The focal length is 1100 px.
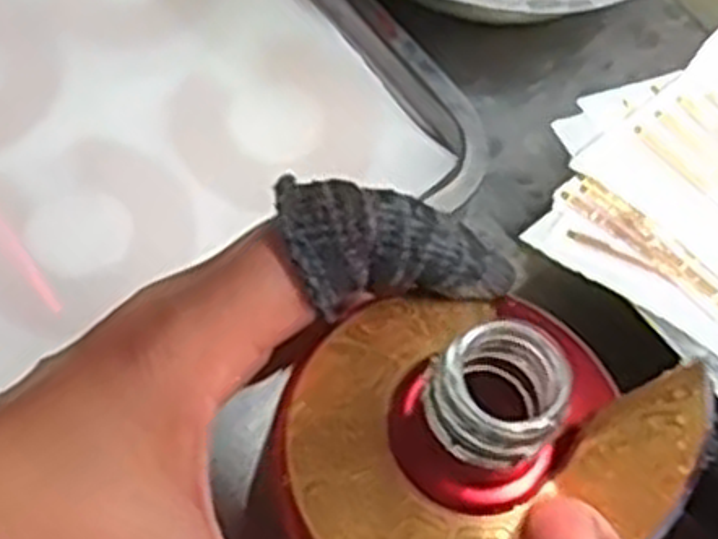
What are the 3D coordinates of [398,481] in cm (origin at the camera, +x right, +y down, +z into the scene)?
(0.8, 4.2, 22.0)

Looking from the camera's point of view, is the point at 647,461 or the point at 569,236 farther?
the point at 569,236

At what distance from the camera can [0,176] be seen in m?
0.437

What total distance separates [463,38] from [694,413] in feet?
1.013

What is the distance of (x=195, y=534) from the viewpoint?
232 millimetres

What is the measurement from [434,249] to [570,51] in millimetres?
289

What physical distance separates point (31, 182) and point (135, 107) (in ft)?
0.171

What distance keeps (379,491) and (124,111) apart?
276mm

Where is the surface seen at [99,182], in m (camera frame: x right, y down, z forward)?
(-0.104, -0.035, 0.442)

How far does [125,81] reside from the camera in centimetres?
45.7

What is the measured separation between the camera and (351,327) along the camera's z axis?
241mm

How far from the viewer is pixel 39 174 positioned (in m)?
0.440

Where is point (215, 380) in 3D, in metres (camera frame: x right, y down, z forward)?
(-0.030, 0.023, 0.232)

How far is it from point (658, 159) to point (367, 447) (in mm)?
232

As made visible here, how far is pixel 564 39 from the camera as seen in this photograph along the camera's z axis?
0.501m

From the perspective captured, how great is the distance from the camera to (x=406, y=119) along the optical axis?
0.462 metres

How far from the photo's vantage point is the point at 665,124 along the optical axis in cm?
41.6

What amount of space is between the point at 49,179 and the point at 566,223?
0.204m

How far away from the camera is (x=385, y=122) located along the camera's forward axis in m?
0.459
